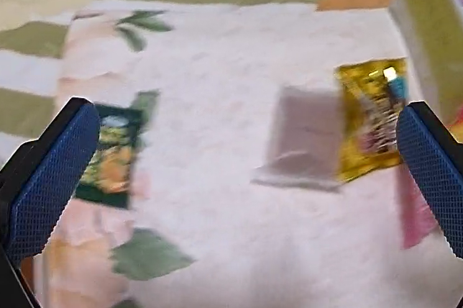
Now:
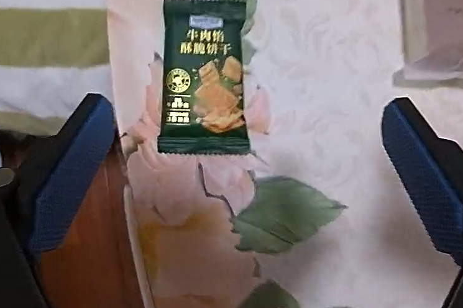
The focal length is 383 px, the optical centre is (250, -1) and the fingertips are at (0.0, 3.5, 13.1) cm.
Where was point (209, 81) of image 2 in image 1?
[109, 159]
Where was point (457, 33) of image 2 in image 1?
[303, 148]
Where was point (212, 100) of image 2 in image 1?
[109, 171]
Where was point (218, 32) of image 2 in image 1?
[123, 129]
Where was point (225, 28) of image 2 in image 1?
[128, 127]
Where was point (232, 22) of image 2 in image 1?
[132, 124]
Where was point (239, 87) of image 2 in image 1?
[128, 166]
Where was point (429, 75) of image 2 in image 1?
[282, 178]
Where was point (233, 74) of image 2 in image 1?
[126, 158]
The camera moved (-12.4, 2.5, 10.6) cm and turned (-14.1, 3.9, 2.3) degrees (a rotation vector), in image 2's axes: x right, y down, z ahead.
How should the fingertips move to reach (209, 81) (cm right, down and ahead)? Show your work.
Same point in image 1: (109, 159)
Lens distortion: too large to triangulate
Depth by eye ≈ 22.9 cm
Right of the camera = (x - centre x) * depth / focal length = (209 - 250) * 22.9 / 383 = -2.5 cm
Down from the camera = (y - centre y) * depth / focal length = (81 - (-1)) * 22.9 / 383 = 4.9 cm
Offset = (right, down, depth) - fingertips = (-2.5, 4.9, 22.9) - (0.0, 3.5, 13.1) = (-2.5, 1.4, 9.8) cm
Would closing now pinch that exact spot? no
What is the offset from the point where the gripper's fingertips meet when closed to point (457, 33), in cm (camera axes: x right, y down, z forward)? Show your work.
Same point in image 1: (303, 148)
Lens distortion: too large to triangulate
Depth by eye ≈ 25.8 cm
Right of the camera ≈ 15.6 cm
Down from the camera ≈ 2.6 cm
Offset = (right, down, depth) - fingertips = (15.6, 2.6, 25.8) - (0.0, 3.5, 13.1) = (15.6, -0.9, 12.7) cm
Would closing now pinch that exact spot? no
